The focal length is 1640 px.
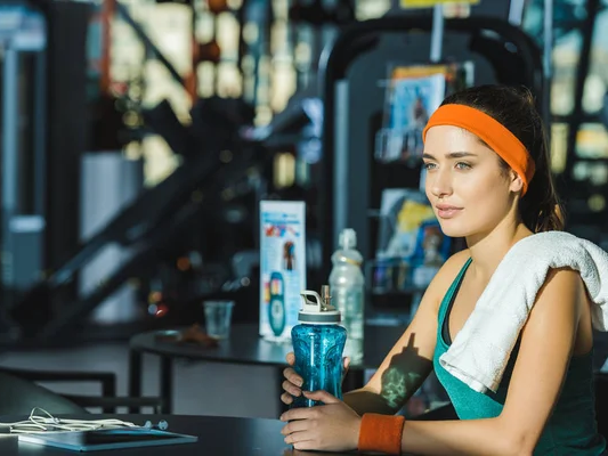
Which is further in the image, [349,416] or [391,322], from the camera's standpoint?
[391,322]

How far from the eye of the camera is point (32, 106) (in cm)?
1319

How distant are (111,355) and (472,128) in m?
9.28

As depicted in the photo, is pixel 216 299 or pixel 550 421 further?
pixel 216 299

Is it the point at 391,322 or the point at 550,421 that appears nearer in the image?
the point at 550,421

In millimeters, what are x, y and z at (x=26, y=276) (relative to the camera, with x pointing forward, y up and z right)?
(13239, -391, -2235)

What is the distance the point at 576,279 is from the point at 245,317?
562 centimetres

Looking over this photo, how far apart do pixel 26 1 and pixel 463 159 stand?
10.8m

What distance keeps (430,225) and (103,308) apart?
26.3ft

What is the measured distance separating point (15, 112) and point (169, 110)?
1.48 m

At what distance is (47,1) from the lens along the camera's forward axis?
1291 cm

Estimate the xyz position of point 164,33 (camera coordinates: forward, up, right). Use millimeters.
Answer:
(15062, 1784, -1277)

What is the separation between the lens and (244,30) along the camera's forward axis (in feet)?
49.5

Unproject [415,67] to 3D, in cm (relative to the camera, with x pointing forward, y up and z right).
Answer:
(624, 61, 42)

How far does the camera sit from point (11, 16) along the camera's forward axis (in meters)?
12.9

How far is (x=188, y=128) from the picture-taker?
1244 cm

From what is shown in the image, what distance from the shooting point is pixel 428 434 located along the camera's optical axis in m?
2.20

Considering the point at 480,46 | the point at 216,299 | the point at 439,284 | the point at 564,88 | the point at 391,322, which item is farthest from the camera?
the point at 564,88

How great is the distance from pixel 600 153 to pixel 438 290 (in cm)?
1232

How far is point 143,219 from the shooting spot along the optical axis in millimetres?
12503

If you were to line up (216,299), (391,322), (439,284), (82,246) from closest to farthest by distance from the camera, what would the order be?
1. (439,284)
2. (391,322)
3. (216,299)
4. (82,246)

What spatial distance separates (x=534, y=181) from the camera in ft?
8.20

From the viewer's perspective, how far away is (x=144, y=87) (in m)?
14.5
